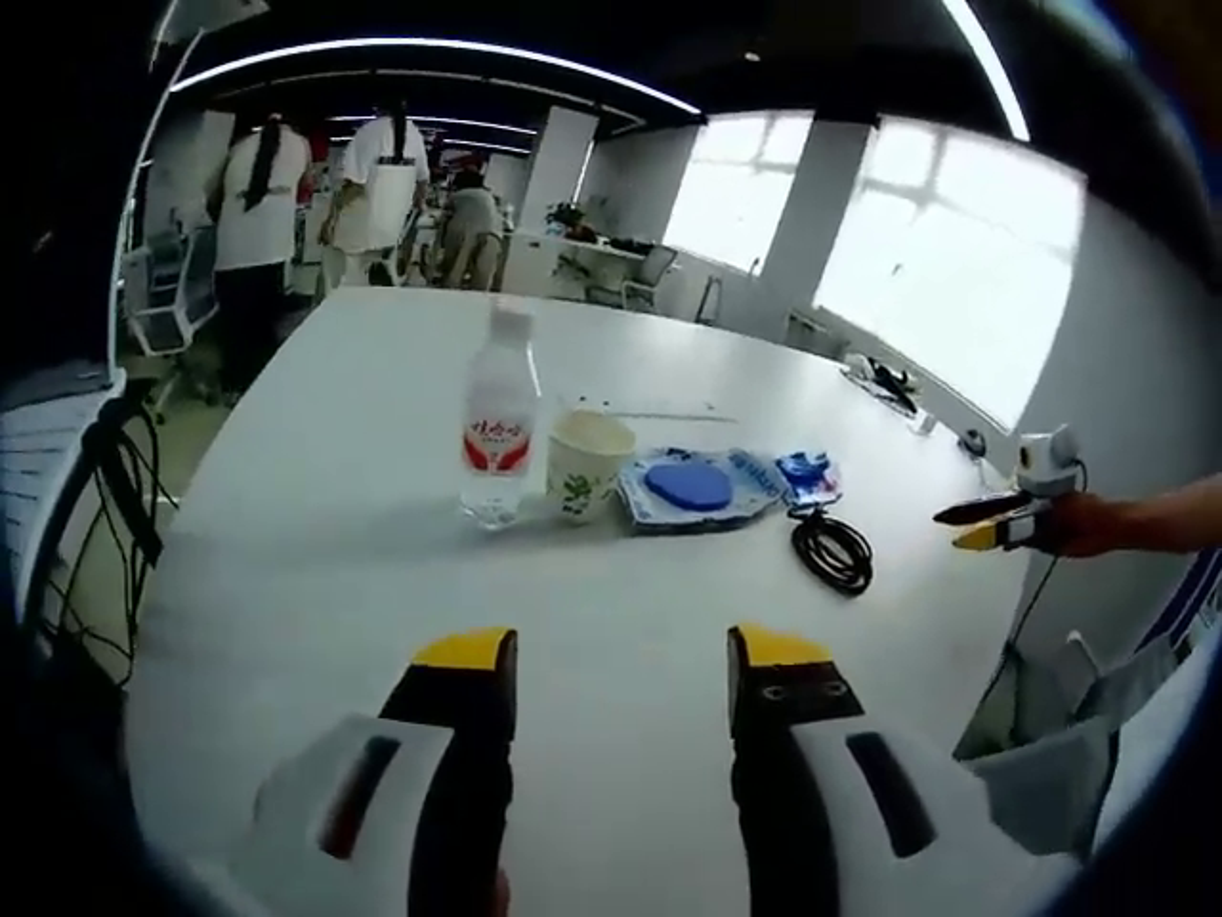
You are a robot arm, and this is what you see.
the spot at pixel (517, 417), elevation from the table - 108 mm
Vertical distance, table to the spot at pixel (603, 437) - 74 mm
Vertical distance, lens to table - 243 mm
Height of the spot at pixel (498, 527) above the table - 0 mm
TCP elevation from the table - 137 mm
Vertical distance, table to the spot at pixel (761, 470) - 29 mm
